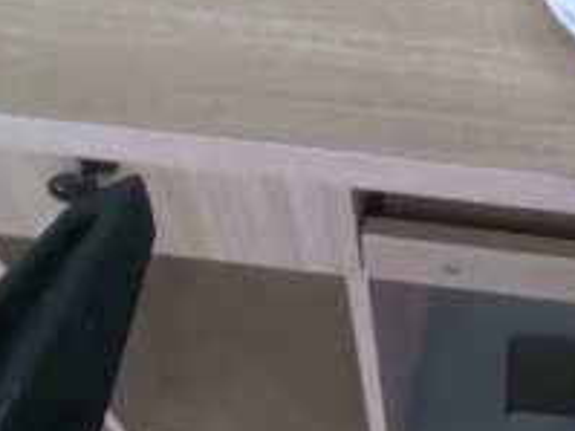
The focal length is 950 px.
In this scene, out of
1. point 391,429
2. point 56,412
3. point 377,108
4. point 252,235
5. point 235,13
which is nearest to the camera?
point 56,412

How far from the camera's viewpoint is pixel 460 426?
1.128 metres

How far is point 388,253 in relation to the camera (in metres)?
0.572

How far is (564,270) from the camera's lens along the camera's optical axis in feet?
1.800

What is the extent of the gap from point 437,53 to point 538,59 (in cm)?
5.4

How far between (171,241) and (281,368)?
1.533ft

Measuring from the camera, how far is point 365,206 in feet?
1.827

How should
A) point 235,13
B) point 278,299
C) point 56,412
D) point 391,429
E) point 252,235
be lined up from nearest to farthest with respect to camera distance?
point 56,412
point 235,13
point 252,235
point 391,429
point 278,299

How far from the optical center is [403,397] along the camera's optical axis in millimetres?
1000

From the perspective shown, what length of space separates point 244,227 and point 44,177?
0.373ft

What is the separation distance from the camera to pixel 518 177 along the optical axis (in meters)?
0.460

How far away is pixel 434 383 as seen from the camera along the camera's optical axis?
116.2 cm

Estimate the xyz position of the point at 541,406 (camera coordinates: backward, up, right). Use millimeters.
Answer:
(-1120, -231, 306)

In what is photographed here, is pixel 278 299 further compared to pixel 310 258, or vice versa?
pixel 278 299

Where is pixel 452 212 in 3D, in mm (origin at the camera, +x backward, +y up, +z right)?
(-557, 1, 97)

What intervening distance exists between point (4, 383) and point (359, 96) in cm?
41.1

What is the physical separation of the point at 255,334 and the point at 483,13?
2.053ft

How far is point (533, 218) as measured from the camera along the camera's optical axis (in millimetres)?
546

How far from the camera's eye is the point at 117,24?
53.9cm

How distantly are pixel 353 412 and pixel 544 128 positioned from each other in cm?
60.4

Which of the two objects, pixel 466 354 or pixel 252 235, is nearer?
pixel 252 235

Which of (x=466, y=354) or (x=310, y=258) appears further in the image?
(x=466, y=354)

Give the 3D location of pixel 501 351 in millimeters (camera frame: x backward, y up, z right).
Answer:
(-1175, -172, 268)
